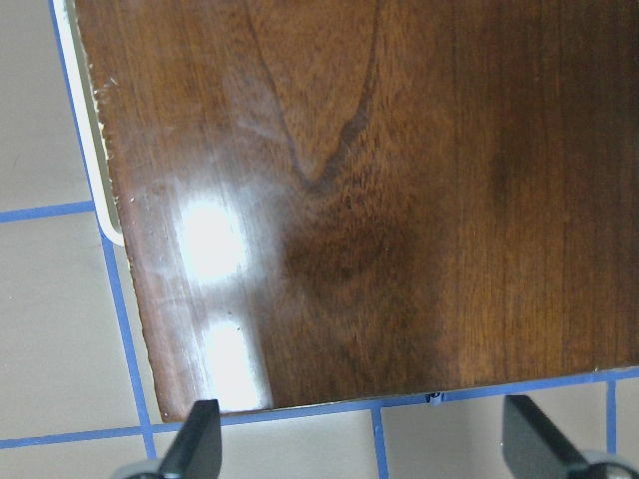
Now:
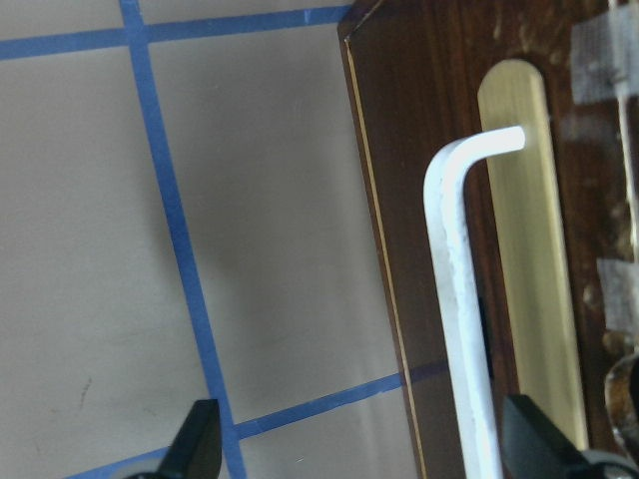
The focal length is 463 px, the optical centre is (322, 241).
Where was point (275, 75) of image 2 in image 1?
out of view
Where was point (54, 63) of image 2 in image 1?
out of view
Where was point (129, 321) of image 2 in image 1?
[37, 122]
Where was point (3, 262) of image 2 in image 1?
out of view
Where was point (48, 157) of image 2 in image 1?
out of view
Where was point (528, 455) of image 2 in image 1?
on the gripper
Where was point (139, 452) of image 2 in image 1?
[44, 204]
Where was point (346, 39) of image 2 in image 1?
out of view
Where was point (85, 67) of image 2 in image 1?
out of view
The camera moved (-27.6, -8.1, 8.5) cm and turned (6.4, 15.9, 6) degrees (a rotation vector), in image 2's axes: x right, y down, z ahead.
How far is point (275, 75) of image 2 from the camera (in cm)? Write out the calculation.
Match in image 1: out of view, so can't triangulate
Depth by eye ≈ 28.3 cm
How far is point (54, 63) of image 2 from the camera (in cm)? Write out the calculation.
Match in image 1: out of view, so can't triangulate
Depth by eye ≈ 25.1 cm
